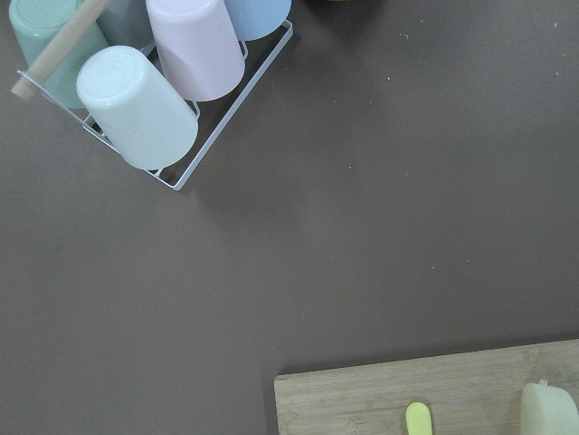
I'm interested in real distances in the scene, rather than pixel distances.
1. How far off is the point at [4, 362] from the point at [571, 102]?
65.8 cm
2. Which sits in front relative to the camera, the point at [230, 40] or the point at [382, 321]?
the point at [230, 40]
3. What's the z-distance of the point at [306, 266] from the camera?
43.5 cm
